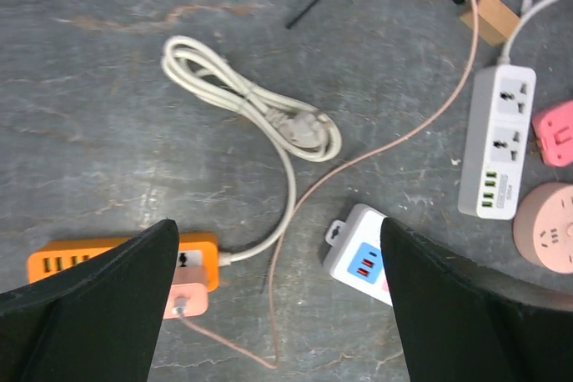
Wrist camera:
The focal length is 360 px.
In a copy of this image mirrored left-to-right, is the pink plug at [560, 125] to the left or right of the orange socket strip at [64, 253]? left
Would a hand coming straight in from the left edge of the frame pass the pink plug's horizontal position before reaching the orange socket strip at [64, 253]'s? no
